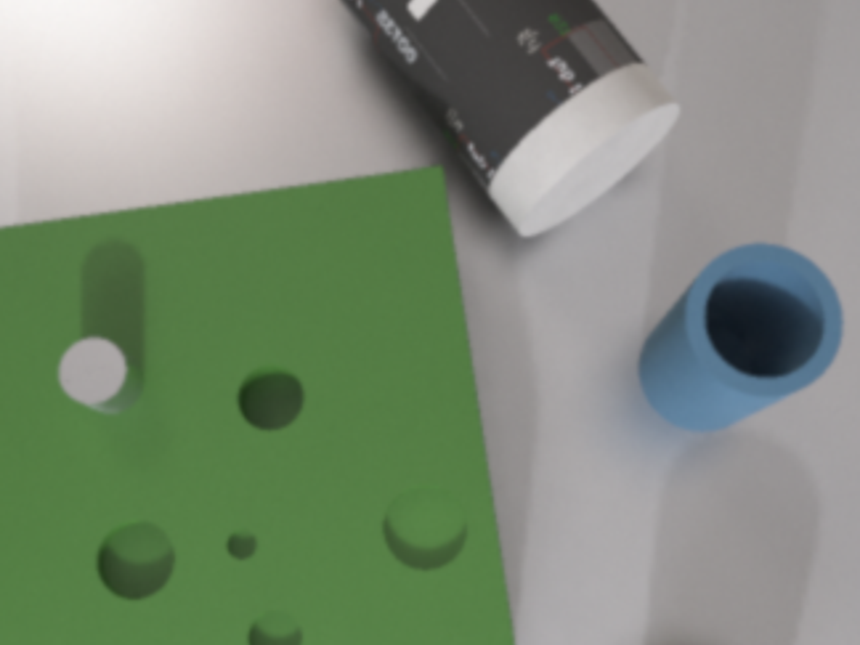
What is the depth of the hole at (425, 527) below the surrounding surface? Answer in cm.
0.4
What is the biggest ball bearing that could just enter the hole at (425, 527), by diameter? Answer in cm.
2.2
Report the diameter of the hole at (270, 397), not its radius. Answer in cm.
1.8
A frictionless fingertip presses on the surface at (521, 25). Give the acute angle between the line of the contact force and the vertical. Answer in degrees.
2
